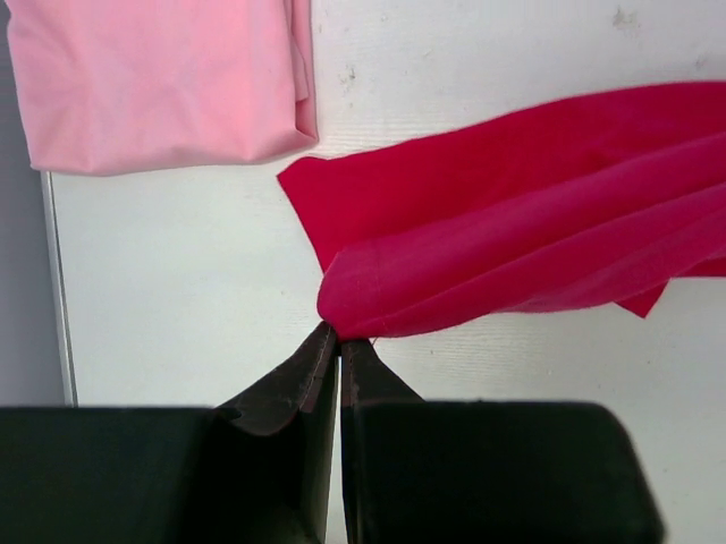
**i need the depth for the spot at pixel (538, 41)
A: 313 mm
B: 510 mm**
A

**Between the spot at pixel (442, 200) and the spot at pixel (201, 195), which is further from where the shot was taken?
A: the spot at pixel (201, 195)
B: the spot at pixel (442, 200)**
A

**What's the z-distance of the spot at pixel (179, 35) from the camera?
A: 47 mm
B: 91 mm
C: 177 mm
D: 343 mm**
D

